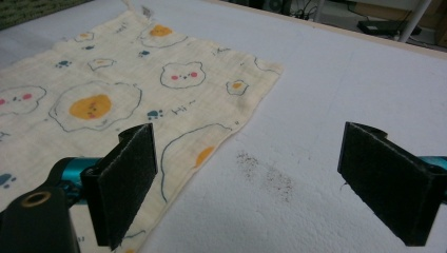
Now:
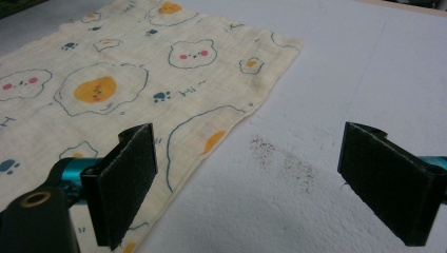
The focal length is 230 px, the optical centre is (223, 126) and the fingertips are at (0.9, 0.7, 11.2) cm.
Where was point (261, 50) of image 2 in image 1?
[246, 73]
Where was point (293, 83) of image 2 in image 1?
[274, 104]
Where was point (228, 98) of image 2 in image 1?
[216, 117]
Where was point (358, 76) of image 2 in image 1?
[331, 98]
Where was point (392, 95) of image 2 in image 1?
[359, 115]
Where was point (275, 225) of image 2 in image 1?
[259, 230]
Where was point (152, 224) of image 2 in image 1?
[148, 231]
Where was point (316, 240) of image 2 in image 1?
[295, 243]
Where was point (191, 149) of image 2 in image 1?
[183, 163]
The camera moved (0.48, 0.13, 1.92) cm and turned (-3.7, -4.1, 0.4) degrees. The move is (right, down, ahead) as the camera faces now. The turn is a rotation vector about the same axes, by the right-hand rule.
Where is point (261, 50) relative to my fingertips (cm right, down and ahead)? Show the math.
Same point in image 1: (246, 73)
Lens distortion: small
Without the rotation = (246, 73) rotated by (3.7, 4.1, -0.4) degrees = (263, 56)
Parallax in y = 56 − 50 = 6 px, too small to triangulate
Estimated depth ≈ 24.4 cm
Right of the camera = (x − centre x) × depth / focal length = (261 − 223) × 24.4 / 230 = 4.0 cm
Down from the camera = (y − centre y) × depth / focal length = (50 − 126) × 24.4 / 230 = -8.1 cm
From the fingertips = (right, down, depth) − fingertips = (4.0, -8.1, 24.4) − (0.9, 0.7, 11.2) = (3.1, -8.8, 13.2) cm
Would closing now pinch that exact spot? no
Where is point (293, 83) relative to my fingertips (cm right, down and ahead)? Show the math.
Same point in image 1: (274, 104)
Lens distortion: small
Without the rotation = (274, 104) rotated by (3.7, 4.1, -0.4) degrees = (292, 88)
Parallax in y = 88 − 83 = 5 px, too small to triangulate
Estimated depth ≈ 20.7 cm
Right of the camera = (x − centre x) × depth / focal length = (293 − 223) × 20.7 / 230 = 6.3 cm
Down from the camera = (y − centre y) × depth / focal length = (83 − 126) × 20.7 / 230 = -3.9 cm
From the fingertips = (right, down, depth) − fingertips = (6.3, -3.9, 20.7) − (0.9, 0.7, 11.2) = (5.4, -4.6, 9.5) cm
Would closing now pinch that exact spot? no
